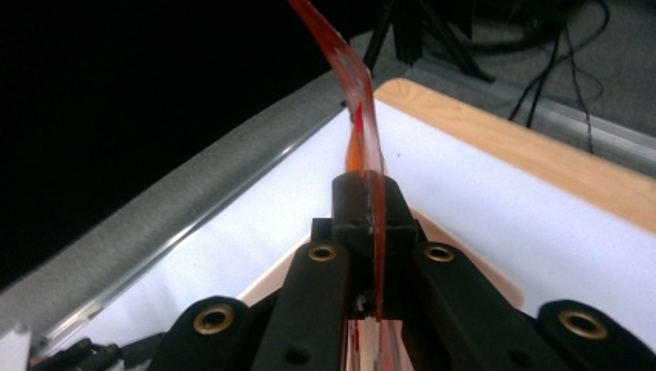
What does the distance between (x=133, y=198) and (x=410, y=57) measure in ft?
4.09

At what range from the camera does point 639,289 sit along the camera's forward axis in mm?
248

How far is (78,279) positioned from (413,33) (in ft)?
5.21

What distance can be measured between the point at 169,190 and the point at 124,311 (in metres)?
1.07

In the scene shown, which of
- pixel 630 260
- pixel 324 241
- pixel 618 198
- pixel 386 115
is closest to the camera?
pixel 324 241

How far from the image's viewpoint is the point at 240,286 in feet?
1.09

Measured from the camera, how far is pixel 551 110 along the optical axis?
1.13 m

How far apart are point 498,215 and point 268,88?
3.803 ft

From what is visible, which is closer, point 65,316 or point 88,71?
point 88,71

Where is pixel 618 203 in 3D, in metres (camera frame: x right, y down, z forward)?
(0.263, 0.017, 0.302)

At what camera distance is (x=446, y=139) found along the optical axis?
37.2 centimetres

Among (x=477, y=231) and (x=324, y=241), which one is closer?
(x=324, y=241)

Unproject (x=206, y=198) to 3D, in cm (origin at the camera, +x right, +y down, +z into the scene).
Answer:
(-45.9, 5.2, 127.7)

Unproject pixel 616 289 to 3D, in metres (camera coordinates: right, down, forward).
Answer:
(0.217, 0.079, 0.251)

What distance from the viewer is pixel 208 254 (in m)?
0.36

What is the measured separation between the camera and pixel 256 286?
22.5 centimetres

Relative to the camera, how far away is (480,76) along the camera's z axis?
1307 mm

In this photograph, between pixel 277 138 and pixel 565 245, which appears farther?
pixel 277 138

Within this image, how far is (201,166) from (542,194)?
128.1 cm

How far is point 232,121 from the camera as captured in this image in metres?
1.31

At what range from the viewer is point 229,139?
1.43m

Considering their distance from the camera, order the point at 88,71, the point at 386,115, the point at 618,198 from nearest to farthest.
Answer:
the point at 618,198, the point at 386,115, the point at 88,71

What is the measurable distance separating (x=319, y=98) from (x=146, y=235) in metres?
0.88
